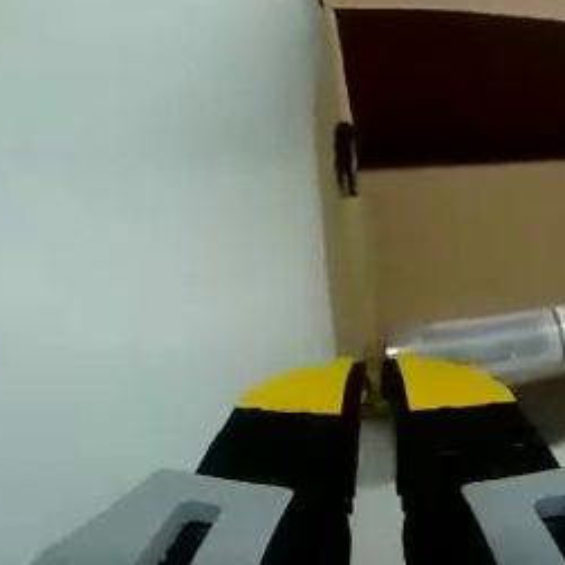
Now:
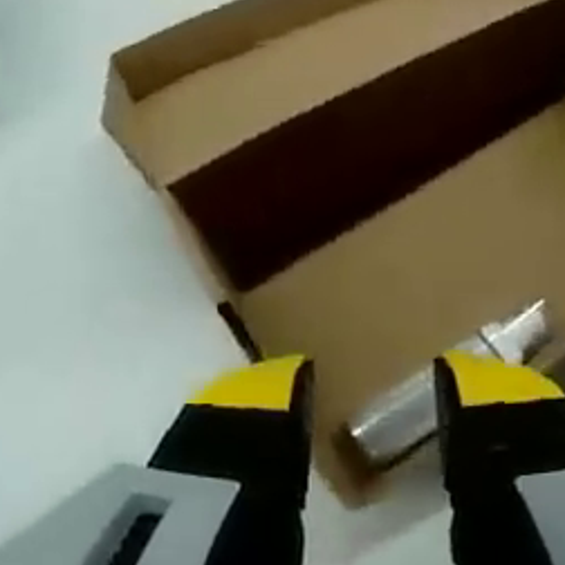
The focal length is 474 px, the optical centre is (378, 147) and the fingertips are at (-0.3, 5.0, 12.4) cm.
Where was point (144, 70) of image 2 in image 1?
out of view
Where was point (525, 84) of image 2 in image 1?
out of view
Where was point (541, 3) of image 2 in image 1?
out of view
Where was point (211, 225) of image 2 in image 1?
[354, 81]
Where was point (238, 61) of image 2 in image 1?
out of view
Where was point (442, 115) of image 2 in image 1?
out of view
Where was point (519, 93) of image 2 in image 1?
out of view
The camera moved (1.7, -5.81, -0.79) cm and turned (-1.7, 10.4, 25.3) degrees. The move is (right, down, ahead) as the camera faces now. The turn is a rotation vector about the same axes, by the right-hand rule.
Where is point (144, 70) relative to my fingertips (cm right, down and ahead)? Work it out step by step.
In image 1: out of view, so can't triangulate
Depth ≈ 30.6 cm
Right of the camera ≈ -16.7 cm
Down from the camera ≈ -5.5 cm
From the fingertips = (right, down, depth) - fingertips = (-16.7, -5.5, 30.6) - (-0.3, 5.0, 12.4) = (-16.4, -10.5, 18.2) cm
If I closed now, would that point be between the fingertips? no
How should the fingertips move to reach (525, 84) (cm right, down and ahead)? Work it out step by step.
In image 1: out of view, so can't triangulate
Depth ≈ 32.7 cm
Right of the camera ≈ 10.6 cm
Down from the camera ≈ -4.6 cm
From the fingertips = (right, down, depth) - fingertips = (10.6, -4.6, 32.7) - (-0.3, 5.0, 12.4) = (10.9, -9.6, 20.3) cm
If I closed now, would that point be between the fingertips? no
